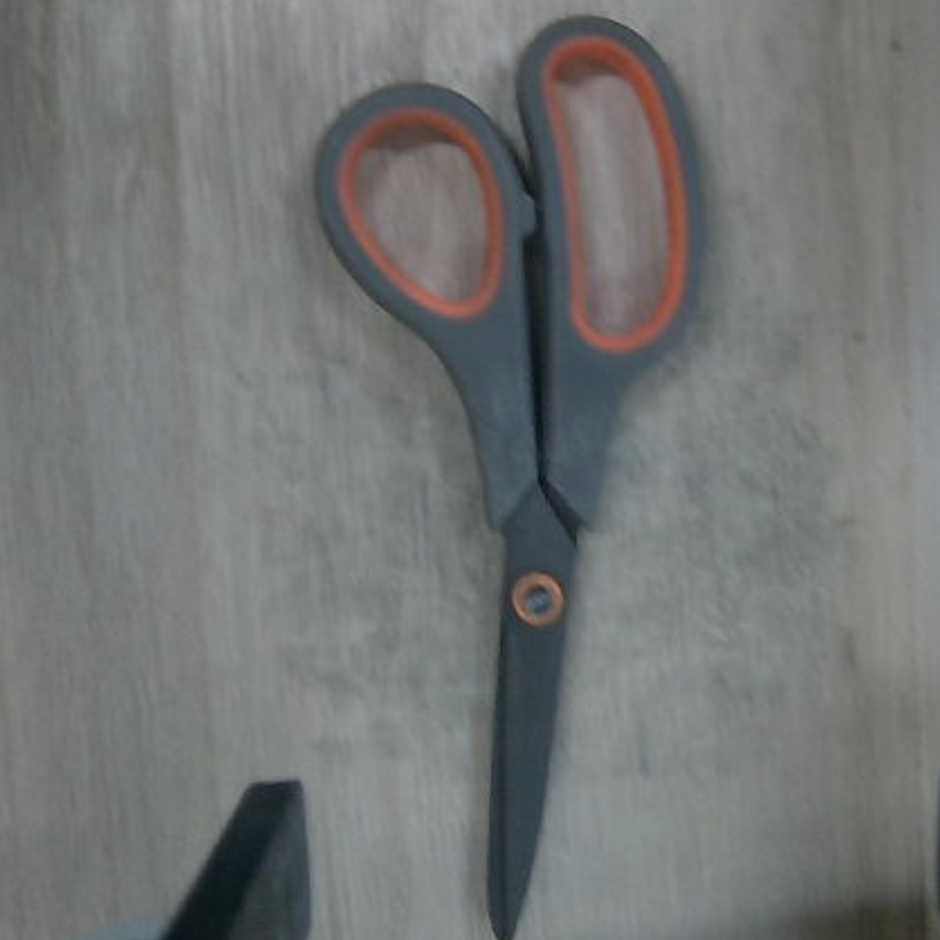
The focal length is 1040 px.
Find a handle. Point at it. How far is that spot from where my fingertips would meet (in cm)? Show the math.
Where the fingertips would meet: pixel (616, 800), depth ≈ 16.0 cm
Handle: pixel (591, 360), depth ≈ 21.6 cm
Ahead = object depth − fingertip depth = 21.6 − 16.0 = 5.6 cm
Right of the fingertips ≈ -0.1 cm
Down from the fingertips ≈ -7.1 cm
Straight-line distance = √(ahead² + right² + down²) = √(5.6² + (-0.1)² + (-7.1)²) = 9.0 cm
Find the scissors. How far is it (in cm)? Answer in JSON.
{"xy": [541, 371], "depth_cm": 21.8}
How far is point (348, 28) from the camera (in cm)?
20.9
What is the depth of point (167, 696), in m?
0.22
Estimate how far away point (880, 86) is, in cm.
21.5
